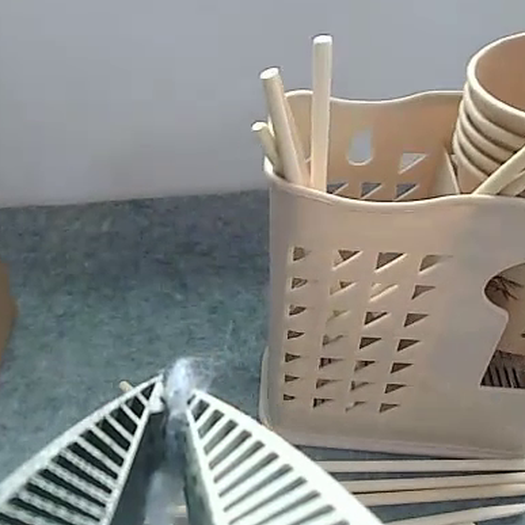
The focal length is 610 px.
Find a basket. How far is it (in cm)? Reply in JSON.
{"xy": [384, 326], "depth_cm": 25.1}
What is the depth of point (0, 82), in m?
0.42
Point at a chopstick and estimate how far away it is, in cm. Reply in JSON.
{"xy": [276, 99], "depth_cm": 19.5}
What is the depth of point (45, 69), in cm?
41.9
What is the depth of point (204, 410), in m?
0.13
